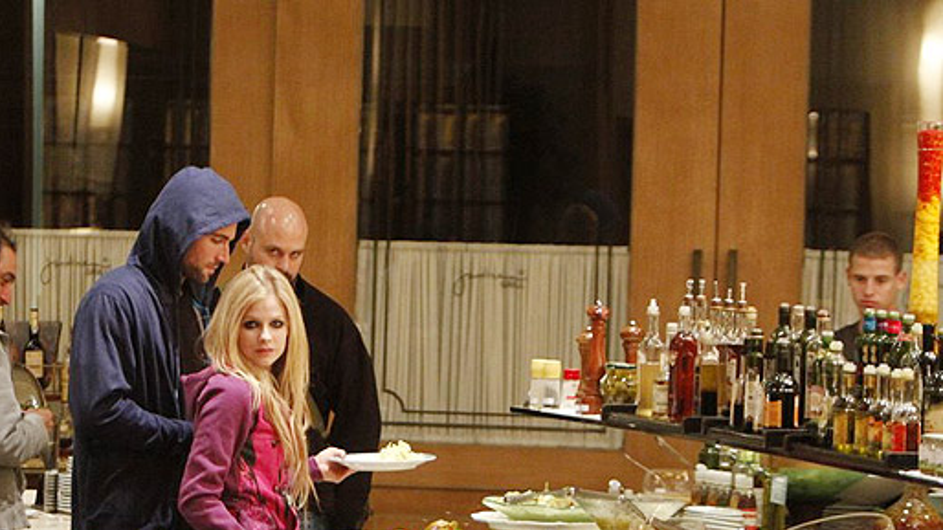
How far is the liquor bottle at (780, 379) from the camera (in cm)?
811.5
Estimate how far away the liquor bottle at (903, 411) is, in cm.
745.2
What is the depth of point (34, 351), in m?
12.975
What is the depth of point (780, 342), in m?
8.371
